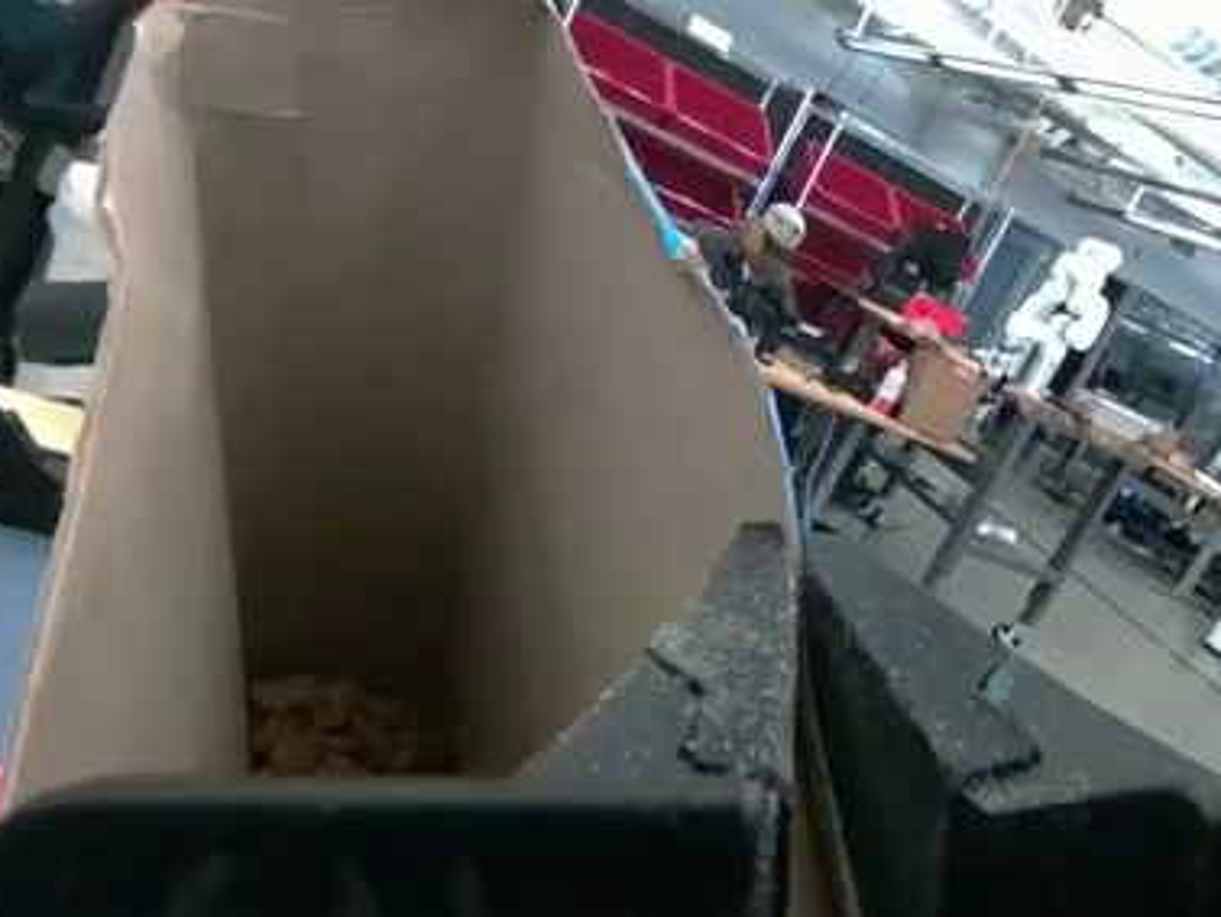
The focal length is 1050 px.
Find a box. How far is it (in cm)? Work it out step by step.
Pixel: (940, 396)
Endpoints: (922, 430), (956, 353)
Size in pixels = √((956 − 922)² + (430 − 353)²) = 84 px
True size ≈ 28.9 cm
Depth = focal length × true size / size in pixels = 1050 × 28.9 / 84 = 361.2 cm
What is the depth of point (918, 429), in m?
3.598
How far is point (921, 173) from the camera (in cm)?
515.2
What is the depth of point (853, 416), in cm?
346.5
